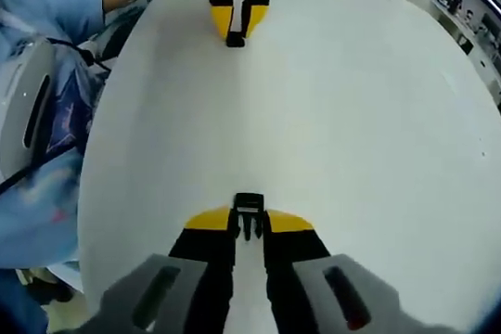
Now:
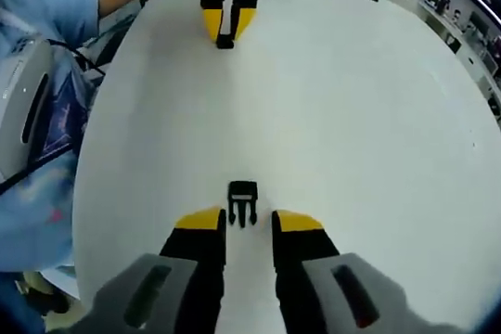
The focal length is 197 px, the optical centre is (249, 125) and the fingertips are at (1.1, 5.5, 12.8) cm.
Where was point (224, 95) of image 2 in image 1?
[232, 96]
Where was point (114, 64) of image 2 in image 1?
[120, 60]
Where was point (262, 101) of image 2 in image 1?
[272, 104]
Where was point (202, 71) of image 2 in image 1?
[210, 71]
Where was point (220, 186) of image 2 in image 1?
[227, 187]
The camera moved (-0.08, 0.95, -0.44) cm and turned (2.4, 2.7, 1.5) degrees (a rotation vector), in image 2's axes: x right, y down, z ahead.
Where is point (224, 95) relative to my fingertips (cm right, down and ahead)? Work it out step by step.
In image 1: (232, 96)
Lens distortion: small
Corrected for the turn = (232, 96) rotated by (-2.4, -2.7, -1.5) degrees = (222, 105)
Disparity in y = 105 − 95 = 10 px
Pixels from centre = 105 − 125 = -20 px
Depth = (focal length × move down − pixels from centre × move ahead) / disparity = (197 × 0.95 − (-20) × (-0.44)) / 10 = (187.15 − 8.8) / 10 = 178.35 / 10 = 17.8 cm
Right of the camera = (x − centre x) × depth / focal length = (224 − 249) × 17.8 / 197 = -2.3 cm
Down from the camera = (y − centre y) × depth / focal length = (95 − 125) × 17.8 / 197 = -2.7 cm
From the fingertips = (right, down, depth) − fingertips = (-2.3, -2.7, 17.8) − (1.1, 5.5, 12.8) = (-3.4, -8.2, 5.0) cm
Between the fingers? no
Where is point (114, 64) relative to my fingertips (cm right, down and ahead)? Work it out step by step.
In image 1: (120, 60)
Lens distortion: too large to triangulate
Depth ≈ 20.0 cm
Right of the camera ≈ -17.3 cm
Down from the camera ≈ -7.9 cm
From the fingertips = (right, down, depth) − fingertips = (-17.3, -7.9, 20.0) − (1.1, 5.5, 12.8) = (-18.4, -13.4, 7.2) cm
Between the fingers? no
